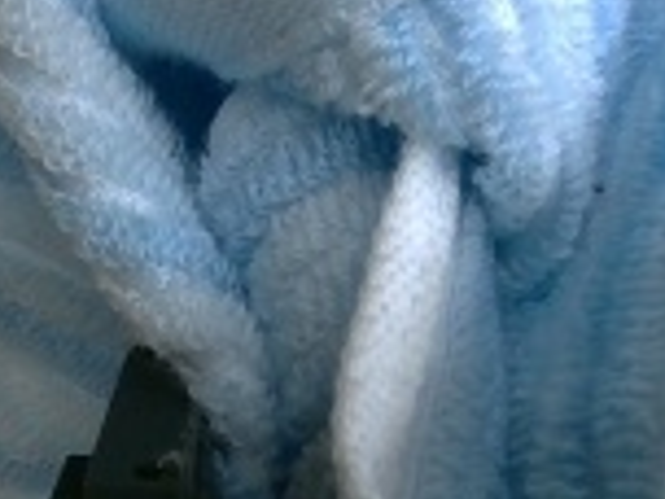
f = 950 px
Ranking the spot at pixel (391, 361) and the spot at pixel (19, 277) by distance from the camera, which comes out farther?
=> the spot at pixel (19, 277)
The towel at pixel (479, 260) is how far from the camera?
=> ~86 mm
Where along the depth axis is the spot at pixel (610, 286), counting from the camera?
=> ~84 mm
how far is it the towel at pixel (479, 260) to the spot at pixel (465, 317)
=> ~6 mm
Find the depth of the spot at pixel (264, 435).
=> ~87 mm
